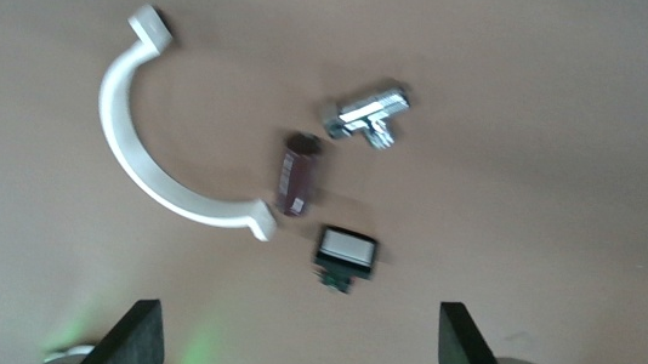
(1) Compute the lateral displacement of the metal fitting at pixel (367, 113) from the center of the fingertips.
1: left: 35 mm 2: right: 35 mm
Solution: 2
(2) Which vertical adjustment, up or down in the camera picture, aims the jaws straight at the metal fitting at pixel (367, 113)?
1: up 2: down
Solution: 1
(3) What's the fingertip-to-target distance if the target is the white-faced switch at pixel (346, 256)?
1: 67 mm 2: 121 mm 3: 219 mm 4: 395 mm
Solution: 3
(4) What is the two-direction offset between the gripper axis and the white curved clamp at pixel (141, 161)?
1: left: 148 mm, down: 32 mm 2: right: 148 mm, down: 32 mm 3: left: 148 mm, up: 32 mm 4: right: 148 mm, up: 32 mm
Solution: 3
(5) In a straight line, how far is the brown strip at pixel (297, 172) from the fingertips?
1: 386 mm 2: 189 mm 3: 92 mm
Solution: 2
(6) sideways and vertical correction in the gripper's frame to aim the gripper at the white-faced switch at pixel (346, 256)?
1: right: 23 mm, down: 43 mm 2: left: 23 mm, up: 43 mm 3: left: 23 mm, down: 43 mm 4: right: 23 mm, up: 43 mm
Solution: 1
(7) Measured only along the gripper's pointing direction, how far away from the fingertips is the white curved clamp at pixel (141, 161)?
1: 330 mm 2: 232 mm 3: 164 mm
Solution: 2
